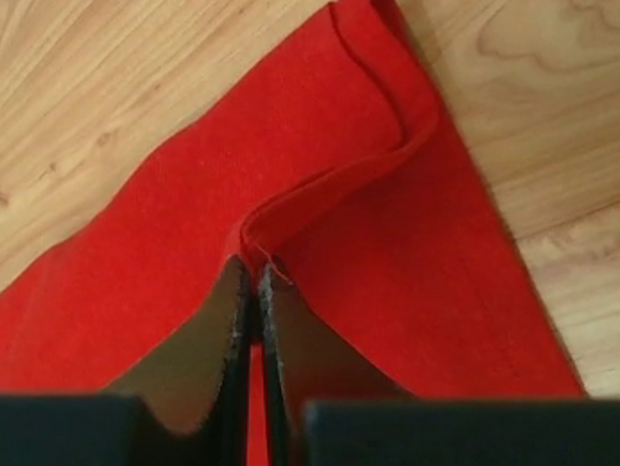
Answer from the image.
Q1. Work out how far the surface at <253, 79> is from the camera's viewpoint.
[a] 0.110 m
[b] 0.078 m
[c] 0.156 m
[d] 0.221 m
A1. [d] 0.221 m

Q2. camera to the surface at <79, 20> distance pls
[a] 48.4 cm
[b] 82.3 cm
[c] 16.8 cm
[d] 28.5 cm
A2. [d] 28.5 cm

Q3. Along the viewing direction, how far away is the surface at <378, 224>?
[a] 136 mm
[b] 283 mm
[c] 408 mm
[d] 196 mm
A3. [d] 196 mm

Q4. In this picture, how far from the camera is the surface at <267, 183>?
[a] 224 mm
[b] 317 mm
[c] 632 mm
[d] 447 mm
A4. [a] 224 mm

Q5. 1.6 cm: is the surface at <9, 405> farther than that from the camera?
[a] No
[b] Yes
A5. [b] Yes

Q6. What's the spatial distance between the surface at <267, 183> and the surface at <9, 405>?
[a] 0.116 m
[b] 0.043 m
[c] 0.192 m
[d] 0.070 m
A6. [c] 0.192 m

